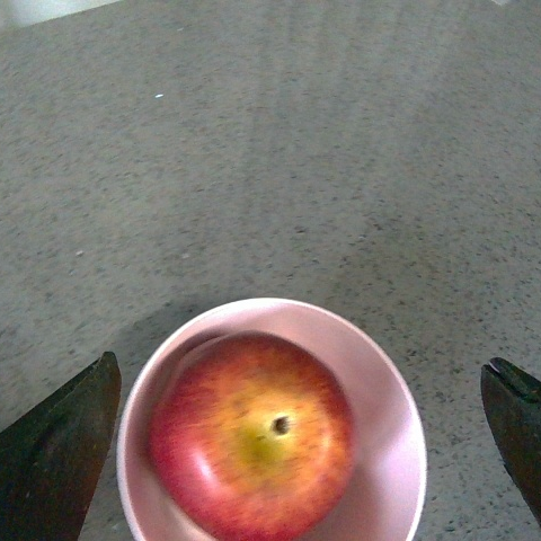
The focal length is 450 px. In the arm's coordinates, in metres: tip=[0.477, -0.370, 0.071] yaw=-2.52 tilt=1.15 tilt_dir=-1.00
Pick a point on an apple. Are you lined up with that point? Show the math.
Apple: pixel (251, 444)
Spot straight below the gripper: (262, 434)
Gap right in the picture ≈ -0.003 m
Gap up in the picture ≈ -0.003 m
Picture right, in the arm's axes = (cos(yaw), sin(yaw)) = (cos(-2.52), sin(-2.52)) = (-0.813, -0.582)
Picture up, in the arm's axes = (-sin(yaw), cos(yaw)) = (0.582, -0.813)
Move = gap right * picture right + gap up * picture up = -0.003 * (-0.813, -0.582) + (-0.003) * (0.582, -0.813) = (0.001, 0.004) m
New position = tip + move = (0.477, -0.370) + (0.001, 0.004) = (0.478, -0.366) m
Distance to move = sqrt(0.001^2 + 0.004^2) = 0.004 m
Lined up (within 0.02 m)? 0.004 < 0.02, so yes
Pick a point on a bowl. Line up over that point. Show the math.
Bowl: pixel (380, 507)
Spot straight below the gripper: (262, 434)
Gap right in the picture ≈ 0.053 m
Gap up in the picture ≈ -0.012 m
Picture right, in the arm's axes = (cos(yaw), sin(yaw)) = (cos(-2.52), sin(-2.52)) = (-0.813, -0.582)
Picture up, in the arm's axes = (-sin(yaw), cos(yaw)) = (0.582, -0.813)
Move = gap right * picture right + gap up * picture up = 0.053 * (-0.813, -0.582) + (-0.012) * (0.582, -0.813) = (-0.050, -0.021) m
New position = tip + move = (0.477, -0.370) + (-0.050, -0.021) = (0.427, -0.391) m
Distance to move = sqrt((-0.050)^2 + (-0.021)^2) = 0.054 m
Lined up already (within 0.02 m)? 0.054 >= 0.02, so no
